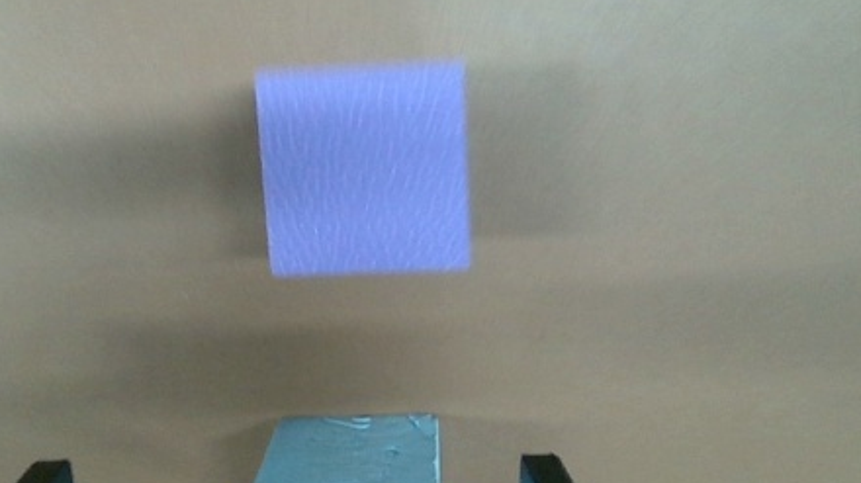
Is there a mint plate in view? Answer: No.
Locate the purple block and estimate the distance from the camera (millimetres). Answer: column 364, row 169, 220 mm
